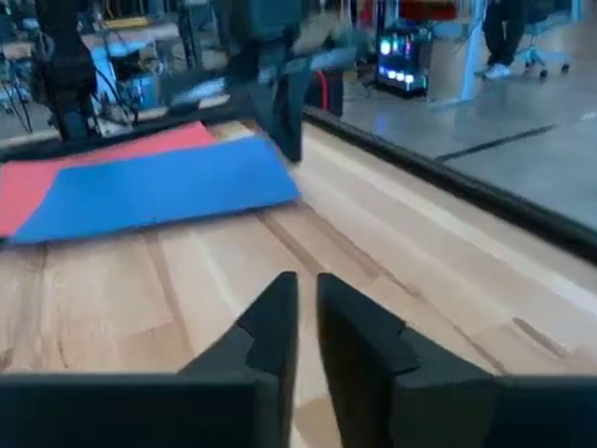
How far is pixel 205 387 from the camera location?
34 millimetres

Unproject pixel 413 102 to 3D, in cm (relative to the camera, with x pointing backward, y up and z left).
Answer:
(-370.2, 108.9, -102.5)

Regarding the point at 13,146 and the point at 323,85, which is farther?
the point at 323,85

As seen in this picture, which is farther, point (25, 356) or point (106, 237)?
point (106, 237)

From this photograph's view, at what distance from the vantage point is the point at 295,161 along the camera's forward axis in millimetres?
345

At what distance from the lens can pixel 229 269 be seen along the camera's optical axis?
0.35 m

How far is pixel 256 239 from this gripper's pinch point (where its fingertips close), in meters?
0.29

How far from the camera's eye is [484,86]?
3.97 m

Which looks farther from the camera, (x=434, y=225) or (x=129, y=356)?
(x=434, y=225)

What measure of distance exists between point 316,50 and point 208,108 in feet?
1.45

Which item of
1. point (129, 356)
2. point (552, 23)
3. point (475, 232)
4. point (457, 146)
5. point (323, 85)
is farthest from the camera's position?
point (552, 23)

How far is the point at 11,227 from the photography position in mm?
417

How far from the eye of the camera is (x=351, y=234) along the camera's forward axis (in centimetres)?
39.3

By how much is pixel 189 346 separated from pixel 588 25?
6344 mm

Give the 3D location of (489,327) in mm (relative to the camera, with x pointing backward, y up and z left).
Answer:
(-283, -71, -130)

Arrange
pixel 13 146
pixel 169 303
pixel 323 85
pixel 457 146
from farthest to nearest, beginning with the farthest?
pixel 323 85 → pixel 457 146 → pixel 13 146 → pixel 169 303

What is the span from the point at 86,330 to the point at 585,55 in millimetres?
5587

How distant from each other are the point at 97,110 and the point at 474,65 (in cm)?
391.1

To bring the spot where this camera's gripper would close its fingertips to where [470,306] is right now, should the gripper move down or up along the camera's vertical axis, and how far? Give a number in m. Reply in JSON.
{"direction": "down", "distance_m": 0.041}

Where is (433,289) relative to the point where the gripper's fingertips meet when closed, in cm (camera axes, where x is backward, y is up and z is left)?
(-21.0, -3.2, -10.0)

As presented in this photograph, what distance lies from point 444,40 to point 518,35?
780 mm

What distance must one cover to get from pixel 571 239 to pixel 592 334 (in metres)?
0.10

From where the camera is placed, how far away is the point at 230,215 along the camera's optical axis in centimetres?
43.6

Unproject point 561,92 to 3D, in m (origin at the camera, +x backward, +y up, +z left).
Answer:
(-3.600, 1.128, -2.252)

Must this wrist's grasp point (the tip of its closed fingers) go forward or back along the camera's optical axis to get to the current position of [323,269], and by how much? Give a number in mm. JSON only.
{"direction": "forward", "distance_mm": 238}

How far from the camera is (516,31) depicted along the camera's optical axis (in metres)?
3.85

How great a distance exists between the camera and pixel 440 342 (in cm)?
27.3
